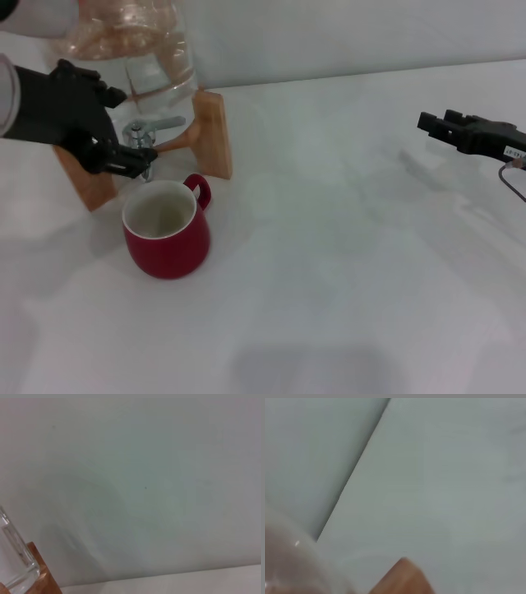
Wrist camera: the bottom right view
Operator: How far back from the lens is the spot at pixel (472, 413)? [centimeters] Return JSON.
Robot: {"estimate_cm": 51.7}
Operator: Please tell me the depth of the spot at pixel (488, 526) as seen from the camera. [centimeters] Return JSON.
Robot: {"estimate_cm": 44.1}
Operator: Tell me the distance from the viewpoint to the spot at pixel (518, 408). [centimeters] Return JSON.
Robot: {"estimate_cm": 50.0}
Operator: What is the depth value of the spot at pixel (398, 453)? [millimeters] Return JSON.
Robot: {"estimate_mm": 523}
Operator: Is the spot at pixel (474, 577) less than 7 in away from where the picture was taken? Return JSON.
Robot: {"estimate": false}
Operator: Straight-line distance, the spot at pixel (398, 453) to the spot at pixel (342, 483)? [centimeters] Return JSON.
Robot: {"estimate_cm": 6.7}
